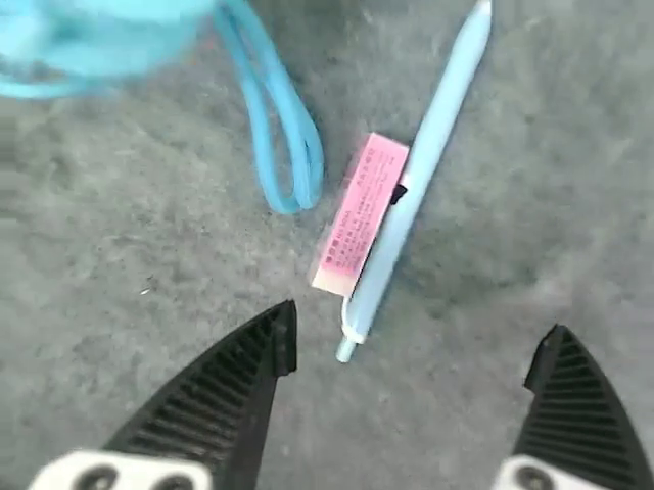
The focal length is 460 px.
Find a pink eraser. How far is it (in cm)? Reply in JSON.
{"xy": [375, 173], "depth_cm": 16.4}
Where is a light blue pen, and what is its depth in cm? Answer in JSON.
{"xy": [360, 306], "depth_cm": 17.6}
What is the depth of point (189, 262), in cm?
17.6
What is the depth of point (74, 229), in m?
0.170
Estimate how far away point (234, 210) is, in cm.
17.5
